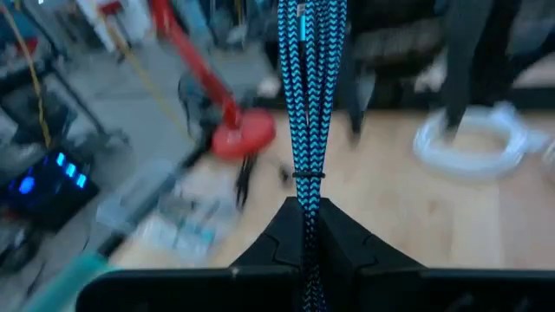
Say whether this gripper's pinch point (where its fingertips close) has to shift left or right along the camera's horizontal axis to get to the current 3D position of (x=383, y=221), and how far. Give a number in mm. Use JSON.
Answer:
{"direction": "right", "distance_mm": 129}

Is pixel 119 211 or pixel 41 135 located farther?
pixel 41 135

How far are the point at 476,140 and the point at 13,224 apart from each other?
3.298 metres

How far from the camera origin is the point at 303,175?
0.318 feet

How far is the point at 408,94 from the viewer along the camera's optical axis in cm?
56.2

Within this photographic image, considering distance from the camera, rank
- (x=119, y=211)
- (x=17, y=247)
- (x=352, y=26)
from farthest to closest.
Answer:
(x=17, y=247), (x=119, y=211), (x=352, y=26)

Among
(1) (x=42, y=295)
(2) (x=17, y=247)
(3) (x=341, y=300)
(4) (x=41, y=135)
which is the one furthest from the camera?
(4) (x=41, y=135)

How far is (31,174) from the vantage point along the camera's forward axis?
2.162 meters

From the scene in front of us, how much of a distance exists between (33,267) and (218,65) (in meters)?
3.638

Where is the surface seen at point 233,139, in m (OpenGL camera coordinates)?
(-0.101, 0.042, -0.614)

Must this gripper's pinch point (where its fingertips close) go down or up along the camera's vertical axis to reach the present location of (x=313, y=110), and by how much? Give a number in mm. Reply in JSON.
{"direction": "up", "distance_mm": 36}

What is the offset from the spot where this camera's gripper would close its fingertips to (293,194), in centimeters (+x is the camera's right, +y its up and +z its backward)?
(1.2, -3.9, -35.8)

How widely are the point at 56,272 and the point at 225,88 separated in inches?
83.19

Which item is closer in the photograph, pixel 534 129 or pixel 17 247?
pixel 534 129

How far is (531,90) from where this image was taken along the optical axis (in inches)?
18.60

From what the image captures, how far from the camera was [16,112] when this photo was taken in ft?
7.741

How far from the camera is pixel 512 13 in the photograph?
155mm

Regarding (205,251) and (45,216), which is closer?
(205,251)

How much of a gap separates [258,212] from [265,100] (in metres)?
0.378

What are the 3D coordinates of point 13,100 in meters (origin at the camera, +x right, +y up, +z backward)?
(-2.236, 0.491, -2.332)

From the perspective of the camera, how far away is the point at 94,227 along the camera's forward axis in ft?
7.101

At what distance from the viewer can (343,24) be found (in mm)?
95

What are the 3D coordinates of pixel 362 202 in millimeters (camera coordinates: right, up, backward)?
(121, -63, -411)

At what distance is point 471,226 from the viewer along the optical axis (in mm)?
334

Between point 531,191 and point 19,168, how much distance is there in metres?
2.922

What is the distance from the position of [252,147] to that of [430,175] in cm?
33.4

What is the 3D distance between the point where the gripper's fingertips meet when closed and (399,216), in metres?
0.310
